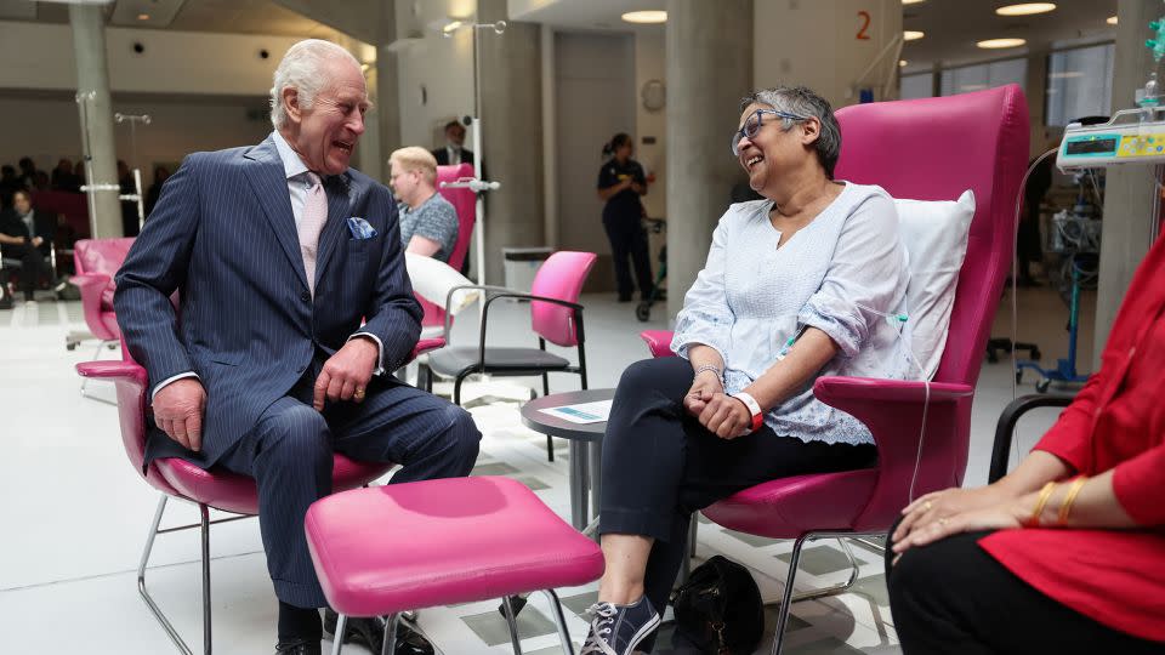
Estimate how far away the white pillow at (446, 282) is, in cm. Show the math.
Edge pixels: (405, 262), (478, 297)
True size: about 33.6 cm
Size in the image = sqrt((478 - 405)^2 + (297 - 262)^2) = 81 px
Focal length: about 990 px
Depth = focal length * true size / size in the image = 990 * 33.6 / 81 = 410.7 cm
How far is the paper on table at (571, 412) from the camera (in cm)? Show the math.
Edge pixels: (538, 410), (612, 400)
True size: about 18.4 cm
Size in the image = sqrt((612 - 538)^2 + (410 - 400)^2) = 75 px
Depth = focal length * true size / size in the image = 990 * 18.4 / 75 = 242.9 cm
